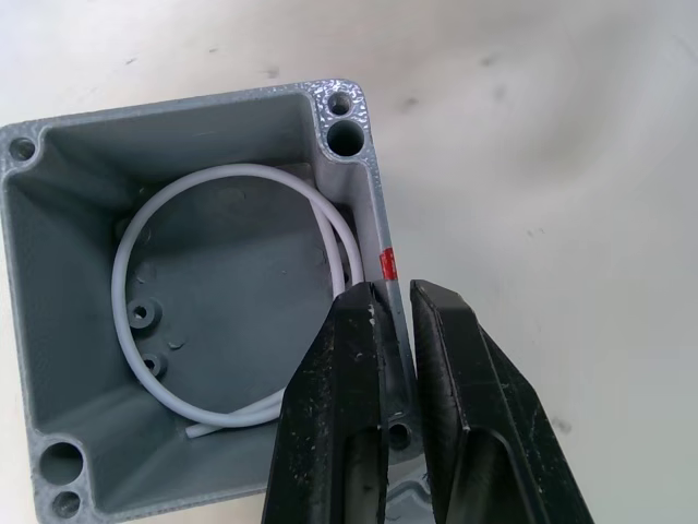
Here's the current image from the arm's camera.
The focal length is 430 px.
What's the range from the camera to the square grey plastic box near (65, 361)? Answer in a sentence.
The square grey plastic box near (65, 361) sits about 0.087 m away.
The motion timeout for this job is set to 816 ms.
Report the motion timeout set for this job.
816 ms
How far away from the viewer does the spot at (461, 102) sit? Tell me briefly.
Close to 0.136 m.
How far from the spot at (35, 52) is the square grey plastic box near (65, 361)? Tell me briefly.
I get 0.103 m.
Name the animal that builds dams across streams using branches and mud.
The beaver builds dams from branches and mud.
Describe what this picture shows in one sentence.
A grey box with a coiled pale cord inside sits on a light surface, with black gripper jaws at its right-hand wall.
Report the depth value at the spot at (122, 441). Tell me briefly.
The depth is 0.089 m.
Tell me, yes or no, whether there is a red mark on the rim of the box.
Yes, there is a small red mark on the rim.
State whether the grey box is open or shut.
Open
